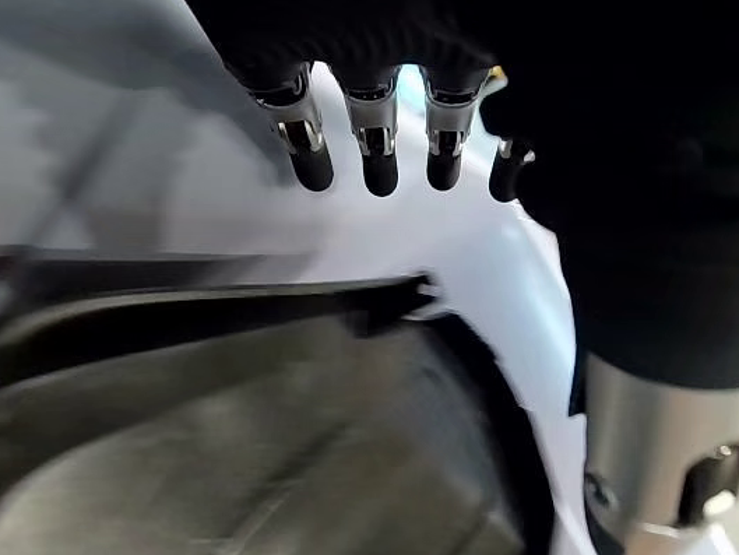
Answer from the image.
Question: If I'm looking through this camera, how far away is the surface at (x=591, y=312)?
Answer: 2.5 inches

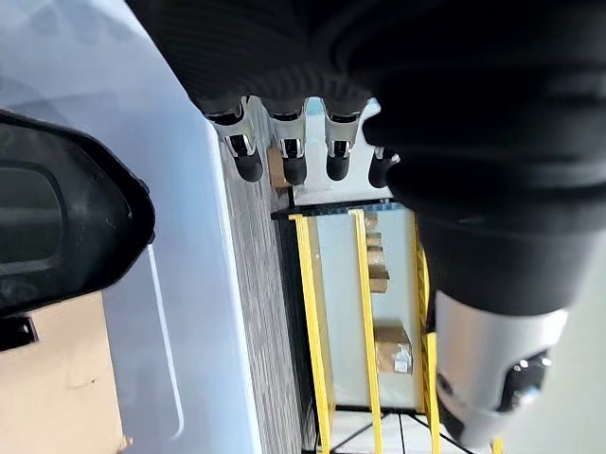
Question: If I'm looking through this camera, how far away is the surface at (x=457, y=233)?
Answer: 2.3 inches

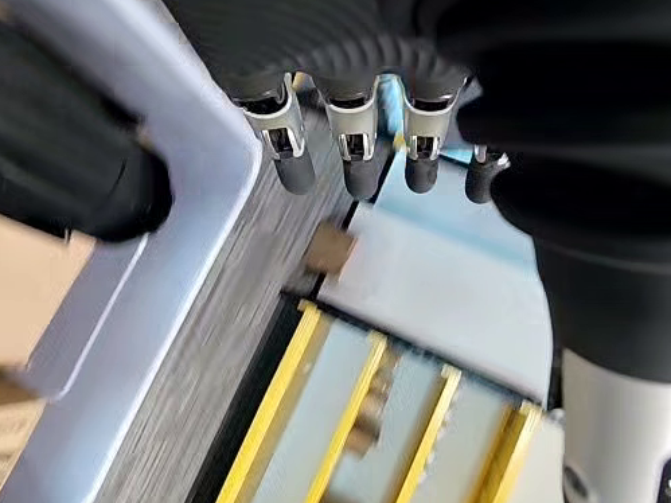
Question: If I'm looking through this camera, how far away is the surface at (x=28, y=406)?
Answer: 14.5 inches

